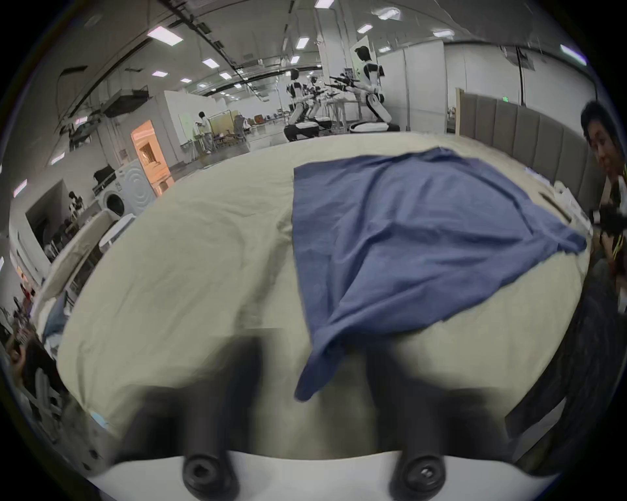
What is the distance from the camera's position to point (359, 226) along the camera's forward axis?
0.778ft

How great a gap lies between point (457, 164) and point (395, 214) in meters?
0.38

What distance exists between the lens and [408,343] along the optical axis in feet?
0.37

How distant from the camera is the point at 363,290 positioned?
135mm

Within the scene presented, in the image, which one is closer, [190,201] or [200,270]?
[200,270]

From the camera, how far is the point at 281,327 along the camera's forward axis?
0.532 ft

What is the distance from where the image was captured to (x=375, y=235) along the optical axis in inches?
8.38

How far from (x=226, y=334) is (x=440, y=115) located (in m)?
3.39

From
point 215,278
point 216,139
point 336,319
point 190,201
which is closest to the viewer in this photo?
point 336,319

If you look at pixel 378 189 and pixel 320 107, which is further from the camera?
pixel 320 107

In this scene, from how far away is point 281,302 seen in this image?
0.600 ft

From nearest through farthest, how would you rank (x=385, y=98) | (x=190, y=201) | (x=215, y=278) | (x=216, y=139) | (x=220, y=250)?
(x=215, y=278) < (x=220, y=250) < (x=190, y=201) < (x=385, y=98) < (x=216, y=139)

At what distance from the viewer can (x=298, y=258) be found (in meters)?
0.21

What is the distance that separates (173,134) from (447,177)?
7.70 meters

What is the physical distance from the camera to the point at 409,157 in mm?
447

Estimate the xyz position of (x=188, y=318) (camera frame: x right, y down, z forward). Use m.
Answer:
(-0.147, 0.079, 0.177)

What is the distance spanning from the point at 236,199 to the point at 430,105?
3384mm

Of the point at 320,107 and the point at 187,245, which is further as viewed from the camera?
the point at 320,107

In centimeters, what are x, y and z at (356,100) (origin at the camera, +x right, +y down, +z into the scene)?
(83.2, -292.1, 276.3)

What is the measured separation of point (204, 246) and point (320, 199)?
21.6 cm

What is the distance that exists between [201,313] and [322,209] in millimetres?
222

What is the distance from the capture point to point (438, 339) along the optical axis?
0.13 m

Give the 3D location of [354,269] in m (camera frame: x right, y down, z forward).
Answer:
(0.042, 0.019, 0.187)
